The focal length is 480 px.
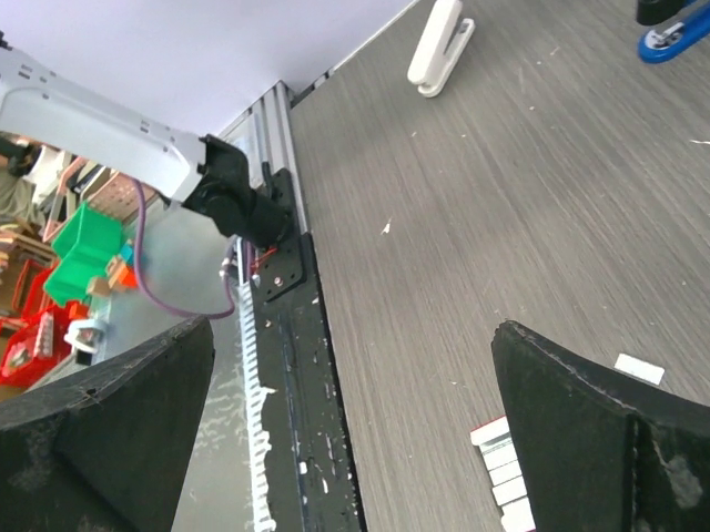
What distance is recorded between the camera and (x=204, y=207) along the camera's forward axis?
1.750ft

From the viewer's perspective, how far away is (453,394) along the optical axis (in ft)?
1.32

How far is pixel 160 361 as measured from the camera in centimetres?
11.1

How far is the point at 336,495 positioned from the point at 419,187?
1.045ft

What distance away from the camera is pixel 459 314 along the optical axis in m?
0.43

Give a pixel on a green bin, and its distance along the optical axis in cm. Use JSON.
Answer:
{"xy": [87, 247], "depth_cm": 87.2}

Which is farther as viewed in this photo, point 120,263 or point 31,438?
point 120,263

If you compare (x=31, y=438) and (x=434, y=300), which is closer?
(x=31, y=438)

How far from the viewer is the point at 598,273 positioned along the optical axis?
368 mm

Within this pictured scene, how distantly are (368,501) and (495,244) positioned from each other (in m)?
0.25

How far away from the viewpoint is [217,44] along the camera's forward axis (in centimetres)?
73.6

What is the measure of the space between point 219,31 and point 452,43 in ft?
1.21

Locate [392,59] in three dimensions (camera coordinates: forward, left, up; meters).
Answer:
(0.642, -0.050, 0.276)

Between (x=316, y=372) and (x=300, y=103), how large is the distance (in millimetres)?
438

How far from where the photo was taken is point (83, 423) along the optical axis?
80 millimetres

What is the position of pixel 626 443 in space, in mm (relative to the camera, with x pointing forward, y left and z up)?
(75, -44, -29)

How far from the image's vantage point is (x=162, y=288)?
788 millimetres

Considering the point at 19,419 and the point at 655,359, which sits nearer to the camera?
the point at 19,419
